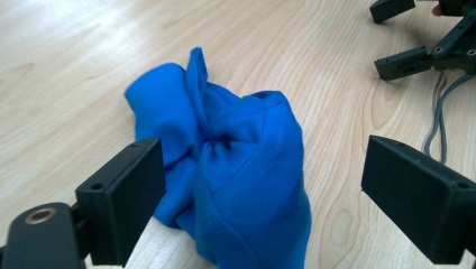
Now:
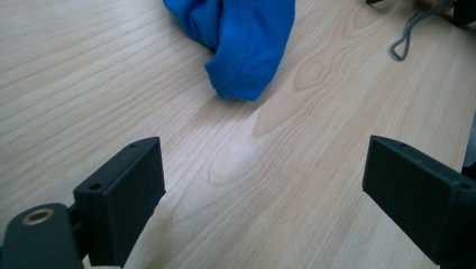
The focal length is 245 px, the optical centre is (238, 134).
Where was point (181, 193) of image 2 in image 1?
out of view
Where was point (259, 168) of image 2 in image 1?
out of view
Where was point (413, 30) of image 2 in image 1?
[444, 107]
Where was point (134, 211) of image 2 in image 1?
on the gripper
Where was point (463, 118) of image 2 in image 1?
out of view
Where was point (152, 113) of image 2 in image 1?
out of view
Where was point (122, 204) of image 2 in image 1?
on the gripper
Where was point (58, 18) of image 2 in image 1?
hidden
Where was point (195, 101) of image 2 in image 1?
out of view
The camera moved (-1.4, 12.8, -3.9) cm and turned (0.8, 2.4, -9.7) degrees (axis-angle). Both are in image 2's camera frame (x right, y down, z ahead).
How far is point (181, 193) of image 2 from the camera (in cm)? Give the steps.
Same point in image 1: out of view, so can't triangulate
Depth by eye ≈ 12.8 cm
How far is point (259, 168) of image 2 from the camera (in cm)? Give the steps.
Same point in image 1: out of view, so can't triangulate
Depth by eye ≈ 14.5 cm
